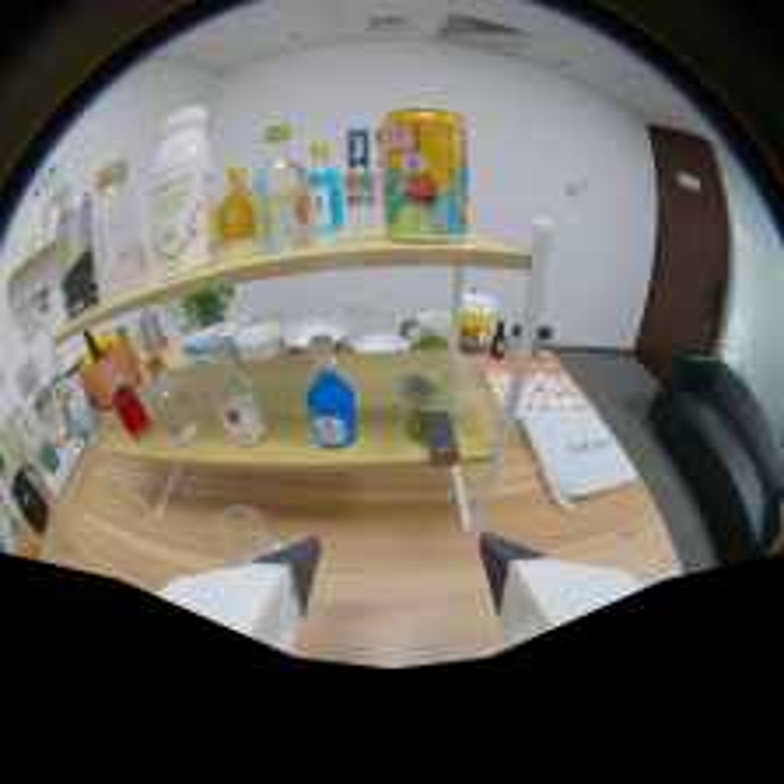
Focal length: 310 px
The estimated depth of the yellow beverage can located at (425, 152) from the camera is 132 mm.
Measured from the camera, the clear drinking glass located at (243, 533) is 260 mm away.
